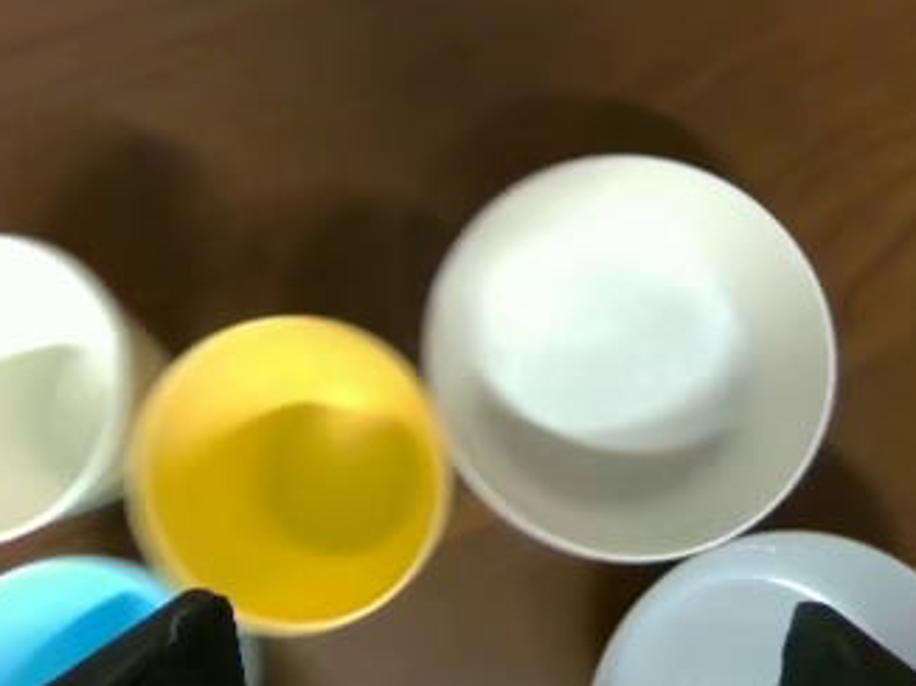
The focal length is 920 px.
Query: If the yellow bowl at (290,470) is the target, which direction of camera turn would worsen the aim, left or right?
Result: Right
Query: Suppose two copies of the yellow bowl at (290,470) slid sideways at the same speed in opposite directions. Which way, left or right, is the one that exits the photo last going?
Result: Right
